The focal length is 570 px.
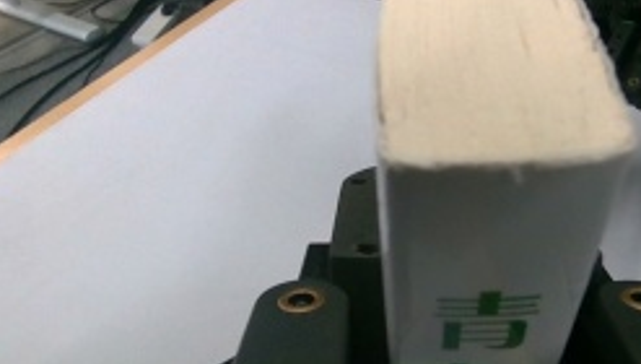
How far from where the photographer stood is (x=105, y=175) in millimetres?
434

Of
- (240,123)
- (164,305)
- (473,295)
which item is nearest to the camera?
(473,295)

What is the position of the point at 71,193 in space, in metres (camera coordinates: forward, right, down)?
(0.423, -0.172, 0.009)

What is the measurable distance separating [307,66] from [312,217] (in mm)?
183

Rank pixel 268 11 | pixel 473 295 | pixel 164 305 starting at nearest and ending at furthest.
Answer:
pixel 473 295
pixel 164 305
pixel 268 11

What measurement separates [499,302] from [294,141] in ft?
1.287

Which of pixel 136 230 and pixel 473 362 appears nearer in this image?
pixel 473 362

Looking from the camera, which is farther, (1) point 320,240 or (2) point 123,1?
(2) point 123,1

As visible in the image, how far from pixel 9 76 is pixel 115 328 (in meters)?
1.666

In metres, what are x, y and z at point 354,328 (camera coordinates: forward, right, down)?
(0.082, 0.005, 0.022)

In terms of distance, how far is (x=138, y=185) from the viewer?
0.423 m

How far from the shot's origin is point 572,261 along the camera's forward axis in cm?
5.4

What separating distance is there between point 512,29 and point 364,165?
14.36 inches

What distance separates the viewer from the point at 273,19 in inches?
22.95

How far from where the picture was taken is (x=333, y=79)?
0.503m

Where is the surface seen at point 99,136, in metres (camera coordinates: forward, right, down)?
(0.467, -0.167, -0.034)

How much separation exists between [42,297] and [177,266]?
7.8 cm

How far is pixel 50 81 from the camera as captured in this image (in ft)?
5.731

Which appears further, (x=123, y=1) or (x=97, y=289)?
(x=123, y=1)

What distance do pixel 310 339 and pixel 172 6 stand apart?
6.826 feet

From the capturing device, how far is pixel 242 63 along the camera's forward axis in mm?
530

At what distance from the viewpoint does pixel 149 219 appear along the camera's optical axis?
397 mm

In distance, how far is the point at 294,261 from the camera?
1.184 feet
